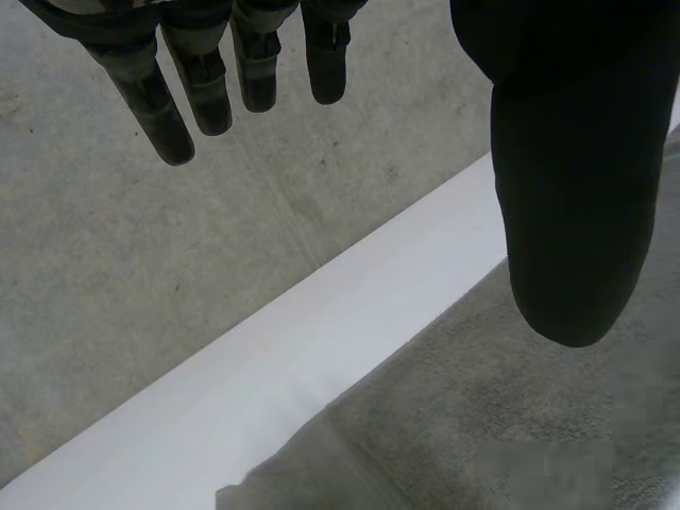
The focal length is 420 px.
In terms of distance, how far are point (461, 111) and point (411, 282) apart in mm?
476

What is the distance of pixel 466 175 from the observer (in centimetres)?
79.2

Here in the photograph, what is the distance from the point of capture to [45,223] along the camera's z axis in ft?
1.80

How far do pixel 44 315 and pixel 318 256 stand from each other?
0.41 metres

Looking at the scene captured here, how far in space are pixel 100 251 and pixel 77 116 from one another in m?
0.18

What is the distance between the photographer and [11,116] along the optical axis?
525mm

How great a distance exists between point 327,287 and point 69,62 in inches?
18.29

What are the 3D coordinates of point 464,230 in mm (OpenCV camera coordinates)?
(169, -39, 569)

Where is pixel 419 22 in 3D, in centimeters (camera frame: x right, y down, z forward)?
(14.5, -44.0, 77.2)

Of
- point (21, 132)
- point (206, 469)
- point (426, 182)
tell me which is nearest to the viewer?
point (206, 469)

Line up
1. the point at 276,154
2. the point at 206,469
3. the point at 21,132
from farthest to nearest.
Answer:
1. the point at 276,154
2. the point at 21,132
3. the point at 206,469

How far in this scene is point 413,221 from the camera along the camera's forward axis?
70.6 cm

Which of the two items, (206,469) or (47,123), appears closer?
(206,469)

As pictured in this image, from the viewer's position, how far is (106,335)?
0.59 m

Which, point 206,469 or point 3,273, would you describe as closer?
point 206,469

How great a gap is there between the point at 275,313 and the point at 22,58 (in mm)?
470

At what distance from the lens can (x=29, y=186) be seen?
0.54m

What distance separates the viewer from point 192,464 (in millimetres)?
433

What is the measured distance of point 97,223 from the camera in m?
0.58

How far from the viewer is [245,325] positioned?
25.82 inches

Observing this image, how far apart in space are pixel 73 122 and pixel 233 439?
46.2 cm

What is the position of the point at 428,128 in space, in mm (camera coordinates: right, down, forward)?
(169, -251, 801)

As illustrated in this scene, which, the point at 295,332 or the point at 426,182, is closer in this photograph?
the point at 295,332
